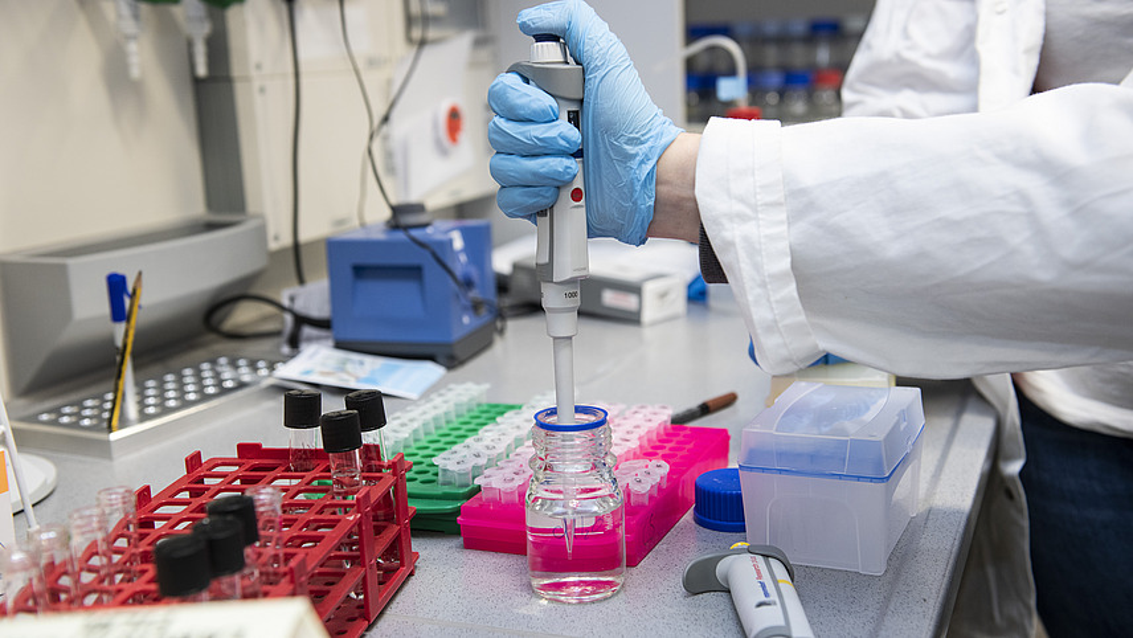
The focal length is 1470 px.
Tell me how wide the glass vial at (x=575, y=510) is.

The glass vial at (x=575, y=510): about 5.5 cm.

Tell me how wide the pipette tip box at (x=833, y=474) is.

The pipette tip box at (x=833, y=474): about 11.7 cm.

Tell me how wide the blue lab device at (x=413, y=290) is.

The blue lab device at (x=413, y=290): about 14.8 cm.

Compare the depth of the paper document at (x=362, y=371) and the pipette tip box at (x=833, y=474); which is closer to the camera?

The closer one is the pipette tip box.

